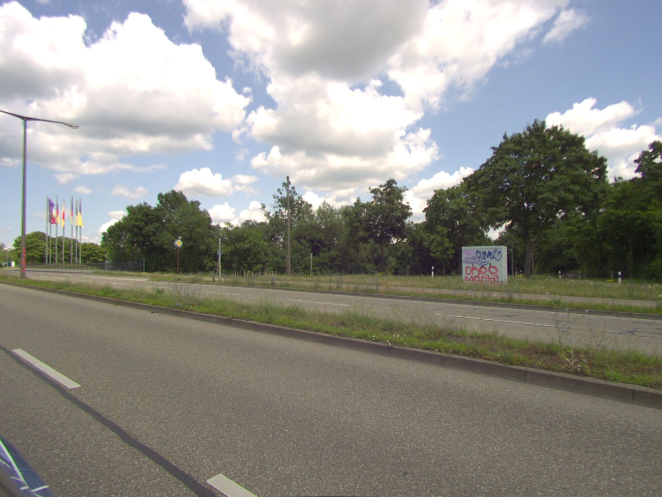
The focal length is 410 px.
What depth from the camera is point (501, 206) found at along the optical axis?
128ft

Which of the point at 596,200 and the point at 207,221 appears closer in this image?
the point at 596,200

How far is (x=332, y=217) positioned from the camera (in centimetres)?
4951

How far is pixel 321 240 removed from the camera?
46.9 m

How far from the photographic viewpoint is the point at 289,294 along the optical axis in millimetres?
18494

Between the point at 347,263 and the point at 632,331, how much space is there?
4071 cm

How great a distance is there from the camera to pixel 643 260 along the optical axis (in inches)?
1849

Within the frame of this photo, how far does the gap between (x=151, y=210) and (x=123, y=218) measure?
328 inches

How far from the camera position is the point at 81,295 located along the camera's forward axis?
15.1 meters

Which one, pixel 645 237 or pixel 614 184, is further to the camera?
pixel 645 237

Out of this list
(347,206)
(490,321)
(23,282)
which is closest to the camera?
(490,321)

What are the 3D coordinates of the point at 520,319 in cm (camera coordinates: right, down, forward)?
(477, 174, 1036)

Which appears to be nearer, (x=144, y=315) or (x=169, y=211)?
(x=144, y=315)

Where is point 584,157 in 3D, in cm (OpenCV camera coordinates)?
(2028, -711, 3285)

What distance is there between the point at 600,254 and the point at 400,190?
3432cm

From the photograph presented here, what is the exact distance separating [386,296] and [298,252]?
28.8 m

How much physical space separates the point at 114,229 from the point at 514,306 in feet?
169

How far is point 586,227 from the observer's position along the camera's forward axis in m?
55.1

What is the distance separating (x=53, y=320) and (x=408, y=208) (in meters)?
36.5

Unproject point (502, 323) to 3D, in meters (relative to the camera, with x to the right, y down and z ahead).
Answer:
(3.93, 1.67, 9.46)

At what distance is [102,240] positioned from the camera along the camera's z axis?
55.1m

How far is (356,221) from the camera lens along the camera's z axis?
134 feet

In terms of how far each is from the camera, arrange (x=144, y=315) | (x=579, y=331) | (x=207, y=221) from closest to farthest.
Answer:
(x=579, y=331)
(x=144, y=315)
(x=207, y=221)
